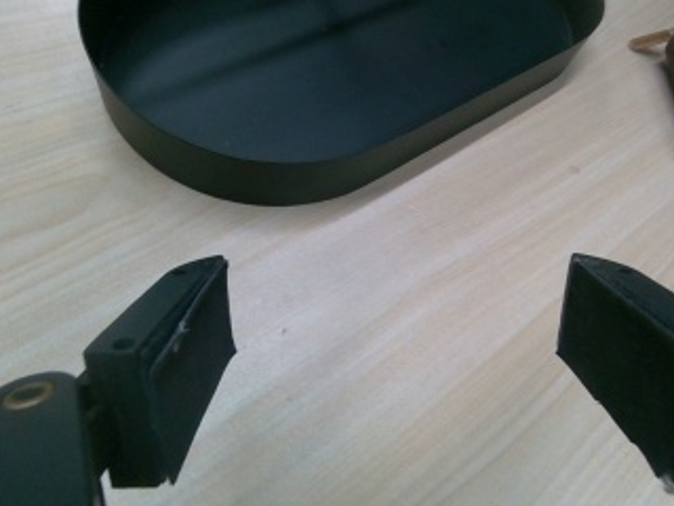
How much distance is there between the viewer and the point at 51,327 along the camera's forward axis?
0.152 m

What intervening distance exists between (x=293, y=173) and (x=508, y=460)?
0.128 metres

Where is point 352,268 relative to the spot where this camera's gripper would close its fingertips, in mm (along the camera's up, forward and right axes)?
(0, 70, -7)

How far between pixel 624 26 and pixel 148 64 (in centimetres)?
31.2

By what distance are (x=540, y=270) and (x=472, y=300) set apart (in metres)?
0.038

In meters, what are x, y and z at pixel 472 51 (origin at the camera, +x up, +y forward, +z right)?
(0.116, 0.259, 0.078)

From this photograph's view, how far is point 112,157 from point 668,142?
0.294m

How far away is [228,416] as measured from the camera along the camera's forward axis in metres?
0.149

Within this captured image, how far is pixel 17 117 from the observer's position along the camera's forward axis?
0.609 ft

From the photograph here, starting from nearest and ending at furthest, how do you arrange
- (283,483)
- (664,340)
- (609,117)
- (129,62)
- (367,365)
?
(664,340) < (283,483) < (367,365) < (129,62) < (609,117)

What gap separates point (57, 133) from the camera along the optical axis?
0.186 m

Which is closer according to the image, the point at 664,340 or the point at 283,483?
the point at 664,340

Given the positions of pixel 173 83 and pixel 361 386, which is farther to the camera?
pixel 173 83

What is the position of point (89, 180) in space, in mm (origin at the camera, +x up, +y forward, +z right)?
(28, 179, -96)

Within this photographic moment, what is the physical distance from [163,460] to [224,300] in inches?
1.30

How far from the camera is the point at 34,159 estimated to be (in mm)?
179

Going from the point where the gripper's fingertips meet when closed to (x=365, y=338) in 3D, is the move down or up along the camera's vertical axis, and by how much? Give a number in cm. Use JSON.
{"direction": "down", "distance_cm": 2.5}

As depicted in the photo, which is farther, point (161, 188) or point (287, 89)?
point (287, 89)

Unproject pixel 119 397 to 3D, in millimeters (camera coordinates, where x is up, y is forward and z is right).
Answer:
(-20, 65, -31)

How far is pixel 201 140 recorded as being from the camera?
196 mm

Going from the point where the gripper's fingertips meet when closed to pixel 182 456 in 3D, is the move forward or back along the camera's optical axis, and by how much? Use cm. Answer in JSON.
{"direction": "back", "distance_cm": 3.7}

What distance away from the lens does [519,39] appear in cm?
27.4

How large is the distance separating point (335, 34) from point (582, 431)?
0.219m

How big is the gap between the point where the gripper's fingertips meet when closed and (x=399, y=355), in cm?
6.5

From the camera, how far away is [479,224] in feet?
0.669

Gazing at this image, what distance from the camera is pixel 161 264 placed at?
0.169 meters

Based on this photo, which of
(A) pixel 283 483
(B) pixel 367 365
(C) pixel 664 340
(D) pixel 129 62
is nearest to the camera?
(C) pixel 664 340
